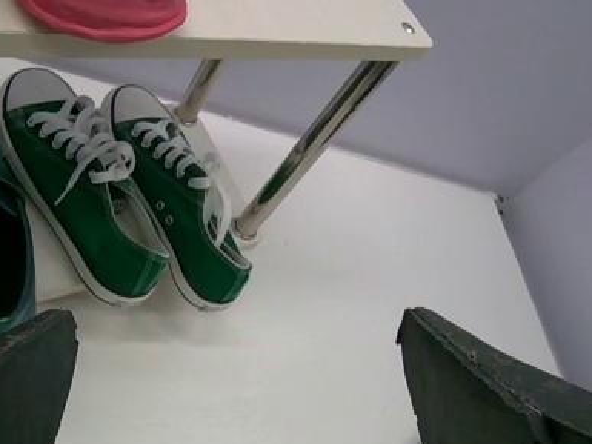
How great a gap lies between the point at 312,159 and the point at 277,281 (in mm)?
208

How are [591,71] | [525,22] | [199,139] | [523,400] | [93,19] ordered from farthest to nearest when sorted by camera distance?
1. [591,71]
2. [525,22]
3. [199,139]
4. [93,19]
5. [523,400]

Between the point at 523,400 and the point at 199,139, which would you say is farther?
the point at 199,139

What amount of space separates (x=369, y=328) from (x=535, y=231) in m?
0.443

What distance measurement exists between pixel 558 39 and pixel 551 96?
0.113m

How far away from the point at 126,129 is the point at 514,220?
73.6cm

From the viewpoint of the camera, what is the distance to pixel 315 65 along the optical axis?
814 mm

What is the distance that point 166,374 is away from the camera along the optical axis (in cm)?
57.9

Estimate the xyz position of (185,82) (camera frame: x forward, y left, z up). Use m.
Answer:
(0.796, 0.147, 0.184)

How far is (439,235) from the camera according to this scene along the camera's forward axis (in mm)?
938

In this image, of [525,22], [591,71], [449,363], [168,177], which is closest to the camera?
[449,363]

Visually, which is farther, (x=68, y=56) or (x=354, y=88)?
(x=354, y=88)

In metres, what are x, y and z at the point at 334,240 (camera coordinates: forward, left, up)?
(0.809, -0.050, -0.025)

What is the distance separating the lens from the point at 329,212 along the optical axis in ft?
2.749

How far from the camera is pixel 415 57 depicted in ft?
1.509

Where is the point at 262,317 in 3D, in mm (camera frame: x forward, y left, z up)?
(676, 39, -108)

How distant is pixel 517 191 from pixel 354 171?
14.03 inches

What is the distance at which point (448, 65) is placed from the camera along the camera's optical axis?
85.3cm

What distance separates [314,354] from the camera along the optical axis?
2.251 feet

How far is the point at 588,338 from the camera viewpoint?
925mm

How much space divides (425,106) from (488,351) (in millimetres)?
844

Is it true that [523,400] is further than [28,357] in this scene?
No

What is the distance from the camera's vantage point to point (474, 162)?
1.046 metres
